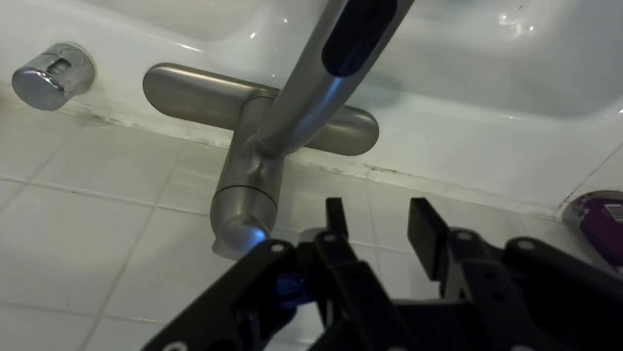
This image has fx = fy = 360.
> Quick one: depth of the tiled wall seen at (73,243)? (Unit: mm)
293 mm.
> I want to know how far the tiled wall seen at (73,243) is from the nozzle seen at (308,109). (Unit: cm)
23.8 cm.
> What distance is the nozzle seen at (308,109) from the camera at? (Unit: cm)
18.8 cm.
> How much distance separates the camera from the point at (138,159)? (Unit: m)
0.384 m.
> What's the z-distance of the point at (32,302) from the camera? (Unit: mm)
252 mm.
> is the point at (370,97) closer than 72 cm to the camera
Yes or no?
Yes.
